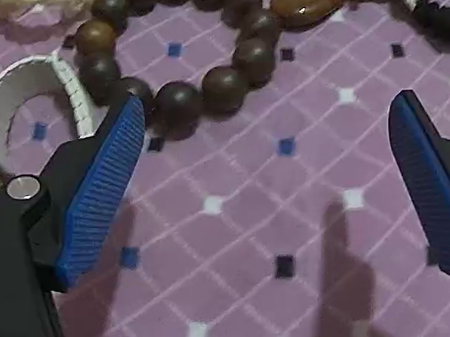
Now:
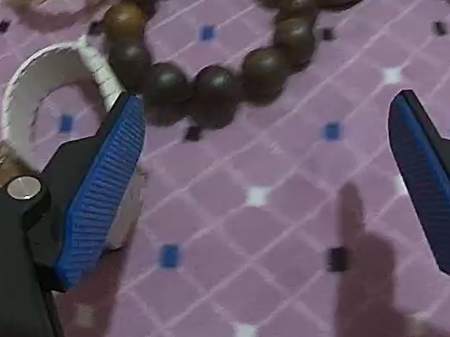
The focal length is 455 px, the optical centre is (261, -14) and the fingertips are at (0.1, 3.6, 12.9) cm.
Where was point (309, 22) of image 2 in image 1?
[270, 42]
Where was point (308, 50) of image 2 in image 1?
[267, 69]
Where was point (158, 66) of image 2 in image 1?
[126, 80]
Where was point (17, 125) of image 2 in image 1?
out of view
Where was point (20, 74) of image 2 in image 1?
out of view
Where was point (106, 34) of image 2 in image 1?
[78, 49]
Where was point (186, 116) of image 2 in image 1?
[150, 127]
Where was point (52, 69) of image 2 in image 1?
[27, 79]
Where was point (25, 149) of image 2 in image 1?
[0, 154]
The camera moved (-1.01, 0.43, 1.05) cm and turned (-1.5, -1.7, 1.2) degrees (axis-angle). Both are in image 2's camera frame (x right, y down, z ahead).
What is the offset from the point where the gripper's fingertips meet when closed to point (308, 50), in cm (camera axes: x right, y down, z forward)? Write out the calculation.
In image 1: (267, 69)
Lens distortion: small
Corrected for the turn = (267, 69) rotated by (1.5, 1.7, -1.2) degrees = (282, 57)
Parallax in x = 282 - 308 = -26 px
Pixels from centre = 282 - 261 = 21 px
Depth = (focal length * move right - pixels from centre * move ahead) / parallax = (455 * (-1.01) - 21 * 1.05) / (-26) = (-459.55 - 22.05) / (-26) = -481.6 / (-26) = 18.5 cm
Right of the camera = (x - centre x) * depth / focal length = (308 - 261) * 18.5 / 455 = 1.9 cm
Down from the camera = (y - centre y) * depth / focal length = (50 - (-14)) * 18.5 / 455 = 2.6 cm
Offset = (right, down, depth) - fingertips = (1.9, 2.6, 18.5) - (0.1, 3.6, 12.9) = (1.8, -1.0, 5.6) cm
Between the fingers? no
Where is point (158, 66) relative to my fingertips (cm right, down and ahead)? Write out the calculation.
In image 1: (126, 80)
Lens distortion: too large to triangulate
Estimated depth ≈ 16.8 cm
Right of the camera = (x - centre x) * depth / focal length = (158 - 261) * 16.8 / 455 = -3.8 cm
Down from the camera = (y - centre y) * depth / focal length = (66 - (-14)) * 16.8 / 455 = 3.0 cm
Offset = (right, down, depth) - fingertips = (-3.8, 3.0, 16.8) - (0.1, 3.6, 12.9) = (-3.9, -0.6, 3.9) cm
Between the fingers? no
